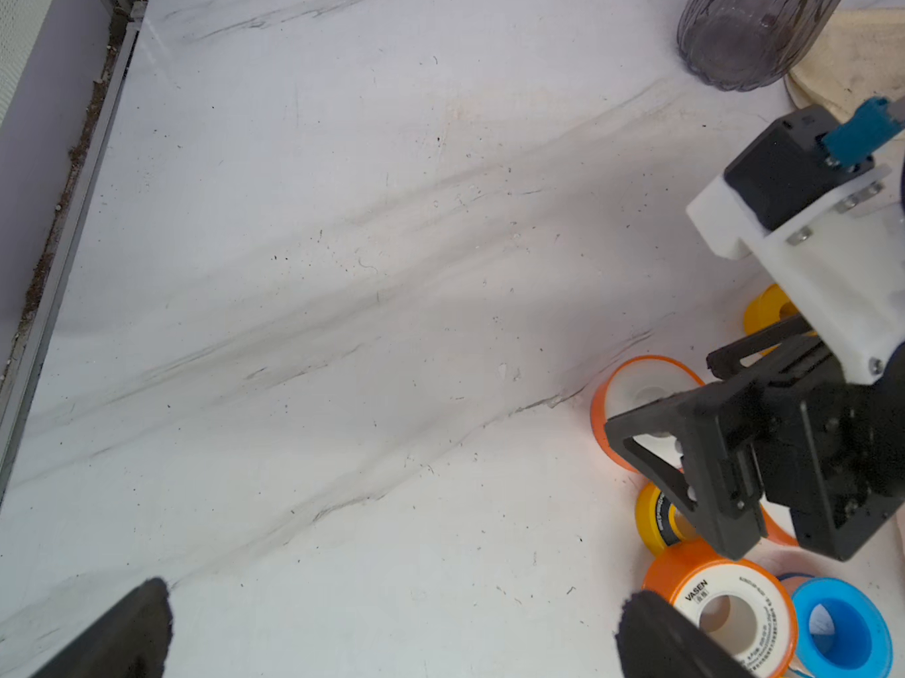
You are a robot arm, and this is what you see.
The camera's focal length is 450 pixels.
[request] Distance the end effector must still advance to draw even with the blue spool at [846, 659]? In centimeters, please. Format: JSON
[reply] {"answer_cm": 9.0}
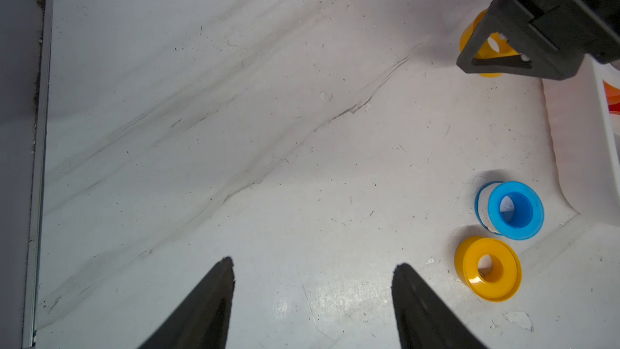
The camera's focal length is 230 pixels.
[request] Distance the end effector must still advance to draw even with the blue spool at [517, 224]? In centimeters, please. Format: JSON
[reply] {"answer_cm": 11.5}
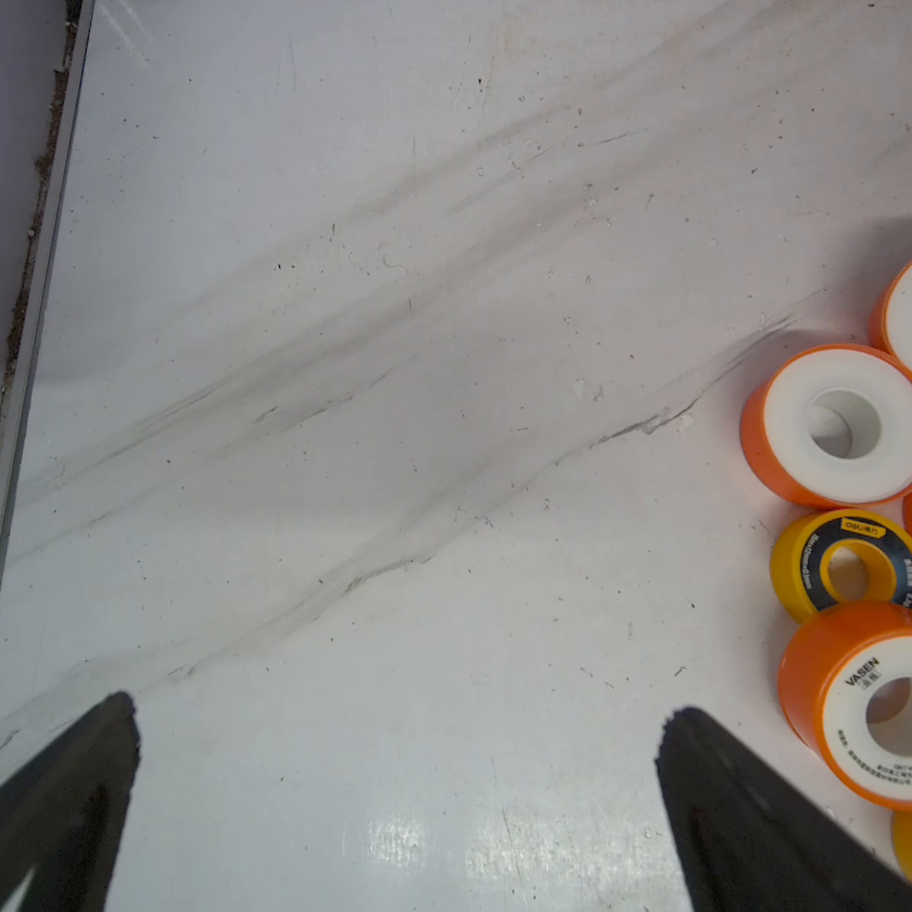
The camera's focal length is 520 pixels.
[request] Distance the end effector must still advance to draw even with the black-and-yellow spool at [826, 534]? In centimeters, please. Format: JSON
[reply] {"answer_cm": 13.2}
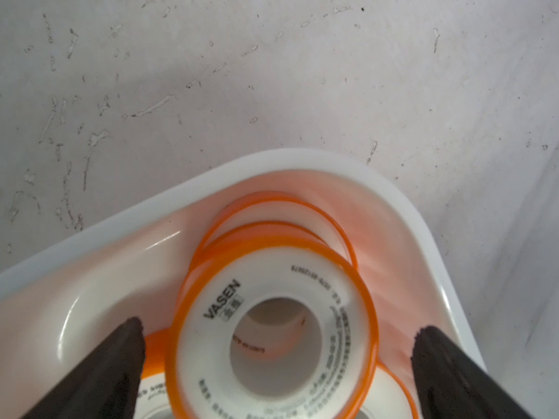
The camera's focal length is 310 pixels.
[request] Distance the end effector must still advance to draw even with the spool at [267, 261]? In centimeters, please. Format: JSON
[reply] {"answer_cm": 1.5}
